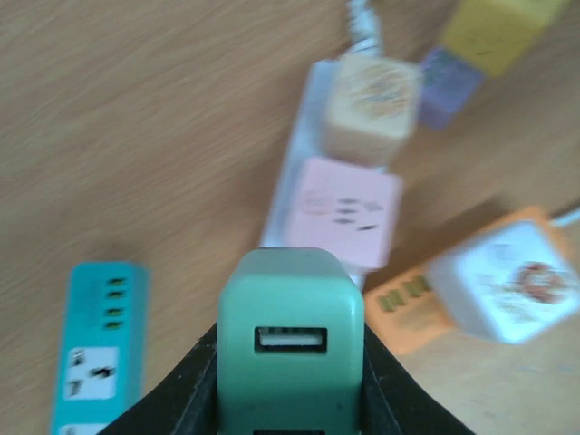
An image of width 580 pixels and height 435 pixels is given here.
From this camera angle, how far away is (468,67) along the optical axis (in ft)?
0.975

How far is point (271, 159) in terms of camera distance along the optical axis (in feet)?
1.033

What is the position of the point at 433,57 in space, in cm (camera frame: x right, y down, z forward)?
(12.5, -13.5, 30.1)

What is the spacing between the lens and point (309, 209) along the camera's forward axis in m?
0.211

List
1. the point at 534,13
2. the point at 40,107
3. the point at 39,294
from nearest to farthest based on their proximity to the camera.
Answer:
the point at 534,13 < the point at 39,294 < the point at 40,107

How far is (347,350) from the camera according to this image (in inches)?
2.43

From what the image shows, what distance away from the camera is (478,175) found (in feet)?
1.009

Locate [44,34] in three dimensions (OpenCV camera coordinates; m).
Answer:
(-0.242, -0.180, 0.351)

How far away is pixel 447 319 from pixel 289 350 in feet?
0.732

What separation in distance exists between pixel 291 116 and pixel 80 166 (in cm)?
19.6

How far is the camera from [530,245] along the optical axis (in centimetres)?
20.2

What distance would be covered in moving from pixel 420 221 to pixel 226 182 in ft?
0.555

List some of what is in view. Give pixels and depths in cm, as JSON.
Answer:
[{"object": "teal strip", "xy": [95, 349], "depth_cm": 25.0}, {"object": "plug", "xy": [290, 331], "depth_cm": 6.4}]

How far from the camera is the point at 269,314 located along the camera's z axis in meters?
0.062

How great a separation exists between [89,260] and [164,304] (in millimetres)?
76

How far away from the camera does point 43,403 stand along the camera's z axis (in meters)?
0.270

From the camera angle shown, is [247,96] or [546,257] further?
[247,96]

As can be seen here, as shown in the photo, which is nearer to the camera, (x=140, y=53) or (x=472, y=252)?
(x=472, y=252)
